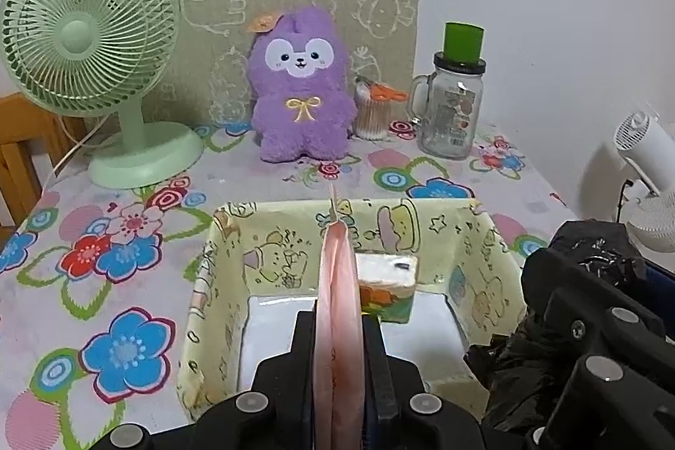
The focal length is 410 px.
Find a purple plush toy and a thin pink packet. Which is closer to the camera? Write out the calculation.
Purple plush toy: pixel (296, 63), depth ≈ 49.8 cm
Thin pink packet: pixel (337, 342), depth ≈ 8.6 cm
Depths: 8.6 < 49.8
Closer to the camera: thin pink packet
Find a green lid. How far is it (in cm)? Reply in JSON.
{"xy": [461, 45], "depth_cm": 46.6}
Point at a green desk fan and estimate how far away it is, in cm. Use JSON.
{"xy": [88, 12], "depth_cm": 30.7}
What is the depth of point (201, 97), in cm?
60.2
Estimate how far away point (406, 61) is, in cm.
60.5
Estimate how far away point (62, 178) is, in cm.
48.8
